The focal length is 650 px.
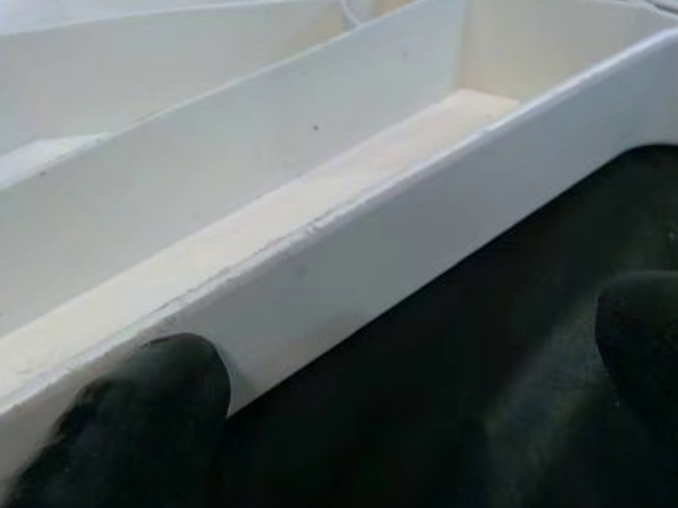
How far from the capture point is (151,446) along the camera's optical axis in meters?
0.073

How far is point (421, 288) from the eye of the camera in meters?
0.144

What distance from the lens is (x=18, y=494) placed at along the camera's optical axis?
63mm

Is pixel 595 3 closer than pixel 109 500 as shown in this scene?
No

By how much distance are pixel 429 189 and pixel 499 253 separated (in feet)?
0.135

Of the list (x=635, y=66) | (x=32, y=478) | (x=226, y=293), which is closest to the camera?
(x=32, y=478)

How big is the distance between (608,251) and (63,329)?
12.5cm

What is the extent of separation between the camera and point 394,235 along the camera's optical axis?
0.118 m

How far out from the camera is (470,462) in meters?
0.121

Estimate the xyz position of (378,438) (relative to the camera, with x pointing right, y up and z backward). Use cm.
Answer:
(0.8, -3.6, -12.6)

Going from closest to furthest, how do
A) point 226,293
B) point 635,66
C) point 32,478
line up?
1. point 32,478
2. point 226,293
3. point 635,66

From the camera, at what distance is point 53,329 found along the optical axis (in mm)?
139

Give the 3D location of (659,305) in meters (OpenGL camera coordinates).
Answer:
(0.043, -0.007, -0.085)

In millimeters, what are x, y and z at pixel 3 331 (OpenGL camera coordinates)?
(-71, -16, -138)

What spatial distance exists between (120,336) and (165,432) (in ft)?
0.087

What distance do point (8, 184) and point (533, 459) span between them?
0.115 metres

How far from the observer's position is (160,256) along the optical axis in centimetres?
15.6

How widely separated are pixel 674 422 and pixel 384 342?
6.7 centimetres

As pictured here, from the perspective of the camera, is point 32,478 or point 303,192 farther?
point 303,192

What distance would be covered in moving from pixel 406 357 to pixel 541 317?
1.29 inches

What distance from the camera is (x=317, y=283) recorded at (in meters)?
0.113

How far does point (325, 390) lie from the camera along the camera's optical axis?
0.428 ft

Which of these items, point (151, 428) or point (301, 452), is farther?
point (301, 452)
